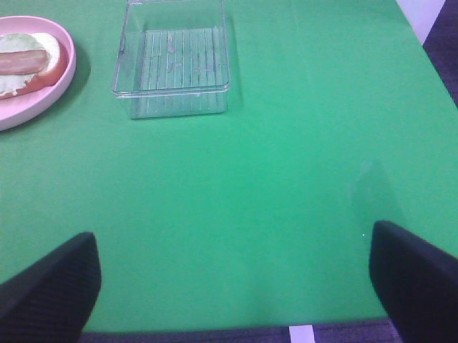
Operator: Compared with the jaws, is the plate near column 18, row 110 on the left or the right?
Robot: left
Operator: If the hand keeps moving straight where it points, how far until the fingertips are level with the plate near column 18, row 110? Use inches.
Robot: 13.1
